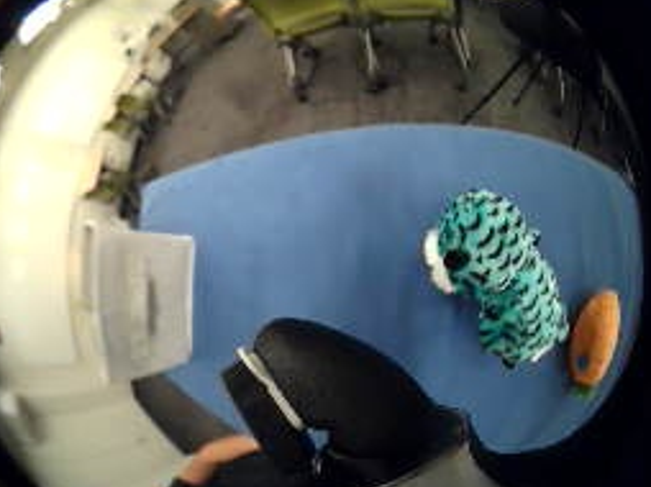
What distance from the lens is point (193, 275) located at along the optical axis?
0.938 ft

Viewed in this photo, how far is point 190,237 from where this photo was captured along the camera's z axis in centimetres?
28.7

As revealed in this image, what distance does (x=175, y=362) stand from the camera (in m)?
0.247

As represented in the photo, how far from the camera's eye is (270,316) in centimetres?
24.1
